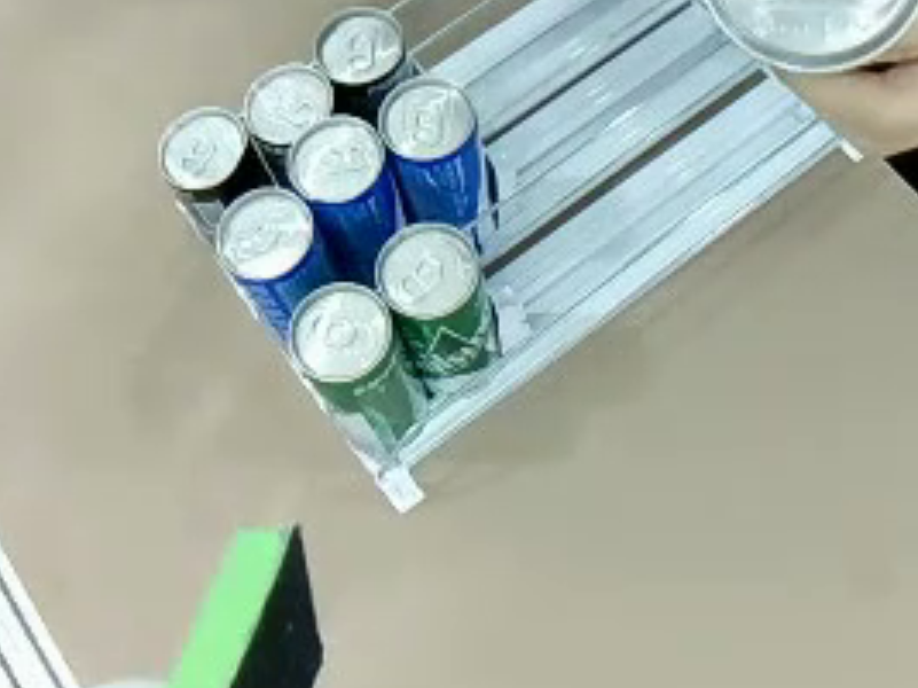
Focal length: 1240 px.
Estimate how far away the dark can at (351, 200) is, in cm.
64.2
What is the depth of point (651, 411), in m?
0.721
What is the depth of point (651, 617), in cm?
66.8
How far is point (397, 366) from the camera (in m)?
0.633
